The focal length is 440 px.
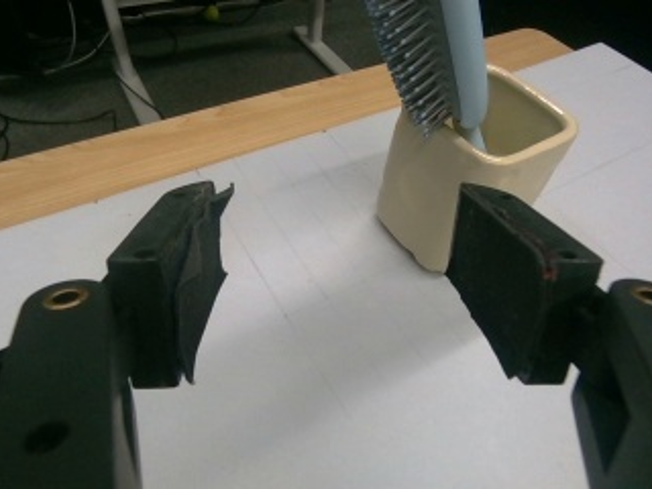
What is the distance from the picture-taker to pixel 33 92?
144.4 cm

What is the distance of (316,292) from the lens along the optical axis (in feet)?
0.959

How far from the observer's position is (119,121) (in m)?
1.396

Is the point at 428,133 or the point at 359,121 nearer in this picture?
the point at 428,133

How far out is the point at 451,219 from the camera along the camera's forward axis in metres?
0.262

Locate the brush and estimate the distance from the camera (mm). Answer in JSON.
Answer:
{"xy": [437, 56], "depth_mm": 196}

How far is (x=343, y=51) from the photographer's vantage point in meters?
1.841

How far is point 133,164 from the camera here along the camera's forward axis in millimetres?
375

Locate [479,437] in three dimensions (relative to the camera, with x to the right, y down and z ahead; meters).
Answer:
(0.085, 0.107, 0.246)

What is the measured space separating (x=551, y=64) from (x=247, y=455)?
20.49 inches

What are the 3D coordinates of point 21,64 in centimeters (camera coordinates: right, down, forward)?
(-95.1, -56.3, 133.4)

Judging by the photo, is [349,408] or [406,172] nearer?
[349,408]

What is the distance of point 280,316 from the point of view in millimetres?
279

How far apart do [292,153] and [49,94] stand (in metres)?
1.459

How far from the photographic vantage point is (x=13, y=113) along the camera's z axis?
4.492 feet

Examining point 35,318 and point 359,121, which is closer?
point 35,318

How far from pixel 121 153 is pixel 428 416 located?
0.325 m

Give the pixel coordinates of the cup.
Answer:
(473,174)

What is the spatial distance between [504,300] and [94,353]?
0.077 metres
